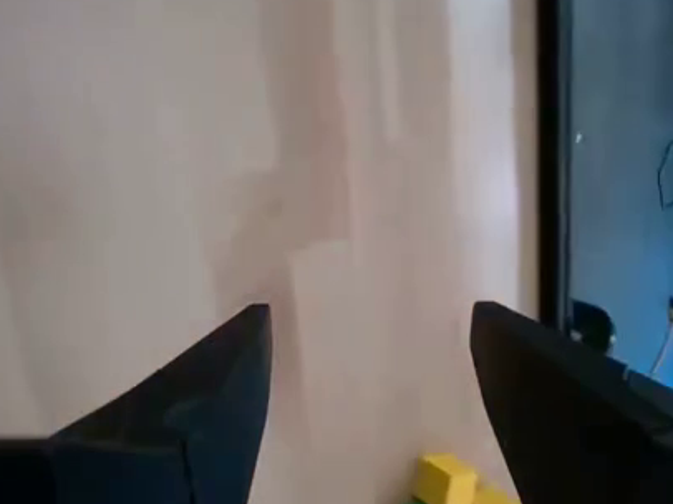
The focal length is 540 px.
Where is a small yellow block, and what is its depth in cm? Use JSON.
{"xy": [445, 481], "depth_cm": 38.2}
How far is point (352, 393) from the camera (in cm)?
35.0
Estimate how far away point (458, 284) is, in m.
0.397
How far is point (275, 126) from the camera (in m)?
0.292
